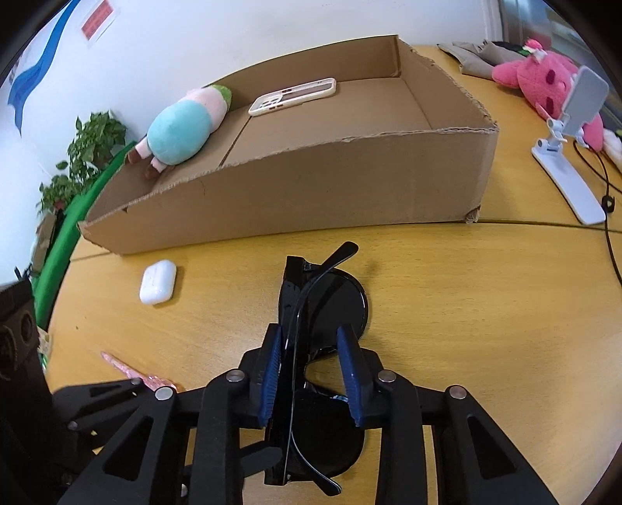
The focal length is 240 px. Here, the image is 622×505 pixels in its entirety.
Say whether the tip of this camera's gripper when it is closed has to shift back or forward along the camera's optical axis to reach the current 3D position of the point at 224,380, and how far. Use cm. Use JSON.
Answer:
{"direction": "back", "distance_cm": 5.6}

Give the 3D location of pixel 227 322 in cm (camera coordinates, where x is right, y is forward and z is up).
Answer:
(-5.9, 16.5, -3.9)

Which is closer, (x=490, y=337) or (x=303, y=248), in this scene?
(x=490, y=337)

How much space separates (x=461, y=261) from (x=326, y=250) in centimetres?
9.4

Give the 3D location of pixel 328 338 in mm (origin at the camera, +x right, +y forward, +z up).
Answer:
(12, 133, -40)

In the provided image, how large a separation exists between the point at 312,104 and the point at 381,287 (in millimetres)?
289

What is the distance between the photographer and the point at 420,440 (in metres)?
0.05

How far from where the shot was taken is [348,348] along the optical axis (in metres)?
0.10

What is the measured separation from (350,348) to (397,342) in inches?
1.79

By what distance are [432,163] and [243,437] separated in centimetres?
19.3

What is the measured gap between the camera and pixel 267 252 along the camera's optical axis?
0.18 metres

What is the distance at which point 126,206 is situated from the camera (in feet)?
0.48

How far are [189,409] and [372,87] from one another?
413 millimetres

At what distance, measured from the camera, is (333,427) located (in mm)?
109

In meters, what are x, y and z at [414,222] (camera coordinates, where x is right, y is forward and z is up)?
(0.074, 0.152, 0.032)

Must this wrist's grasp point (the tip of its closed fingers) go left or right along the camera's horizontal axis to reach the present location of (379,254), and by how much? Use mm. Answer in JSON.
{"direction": "right", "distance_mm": 47}

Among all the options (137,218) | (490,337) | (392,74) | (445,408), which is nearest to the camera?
(445,408)

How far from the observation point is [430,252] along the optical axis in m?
0.14

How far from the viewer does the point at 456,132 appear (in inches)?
3.18

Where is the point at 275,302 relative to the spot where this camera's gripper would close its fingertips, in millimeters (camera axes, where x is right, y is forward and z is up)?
(-23, 32, 13)

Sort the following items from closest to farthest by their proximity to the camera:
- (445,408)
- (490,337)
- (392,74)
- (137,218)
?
(445,408) < (490,337) < (137,218) < (392,74)

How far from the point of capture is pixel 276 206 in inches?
5.90

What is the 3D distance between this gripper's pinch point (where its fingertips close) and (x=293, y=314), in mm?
14

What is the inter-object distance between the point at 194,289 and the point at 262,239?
0.242 feet

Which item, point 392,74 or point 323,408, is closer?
point 323,408

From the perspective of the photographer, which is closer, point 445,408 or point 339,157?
point 445,408

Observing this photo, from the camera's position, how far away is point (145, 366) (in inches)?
6.67
